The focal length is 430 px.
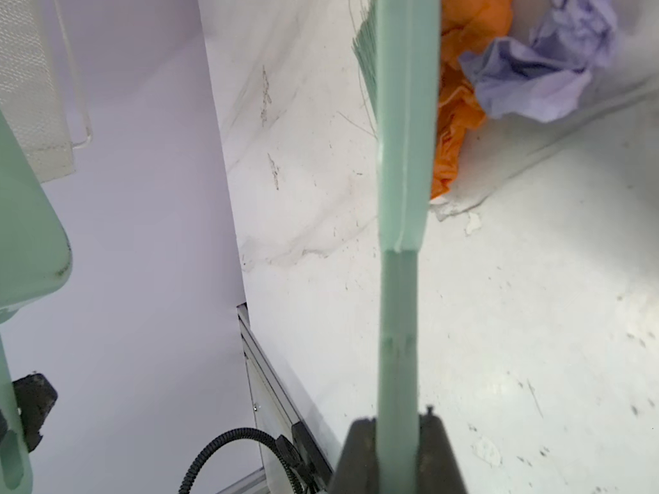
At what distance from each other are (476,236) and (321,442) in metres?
0.318

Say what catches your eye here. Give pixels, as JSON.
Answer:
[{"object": "green brush", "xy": [404, 87]}]

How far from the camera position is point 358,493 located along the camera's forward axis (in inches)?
2.97

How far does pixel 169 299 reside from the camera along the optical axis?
0.609 meters

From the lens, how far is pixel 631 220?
99 millimetres

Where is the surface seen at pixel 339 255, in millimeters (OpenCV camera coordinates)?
(9, 4, 272)

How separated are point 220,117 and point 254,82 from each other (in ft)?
0.457

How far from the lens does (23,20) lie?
335mm

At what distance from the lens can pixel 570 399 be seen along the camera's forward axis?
0.439 ft

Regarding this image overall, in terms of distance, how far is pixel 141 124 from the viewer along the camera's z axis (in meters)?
0.508

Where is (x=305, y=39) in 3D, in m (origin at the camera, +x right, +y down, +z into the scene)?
(-0.012, -0.111, 0.238)

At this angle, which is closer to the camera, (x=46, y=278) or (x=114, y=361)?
(x=46, y=278)

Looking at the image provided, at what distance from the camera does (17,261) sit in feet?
0.720

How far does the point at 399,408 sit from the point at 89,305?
567 millimetres

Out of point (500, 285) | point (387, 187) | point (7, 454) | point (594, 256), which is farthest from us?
point (7, 454)

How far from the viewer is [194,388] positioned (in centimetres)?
67.9

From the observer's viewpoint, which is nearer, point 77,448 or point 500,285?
point 500,285

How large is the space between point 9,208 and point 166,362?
447 mm
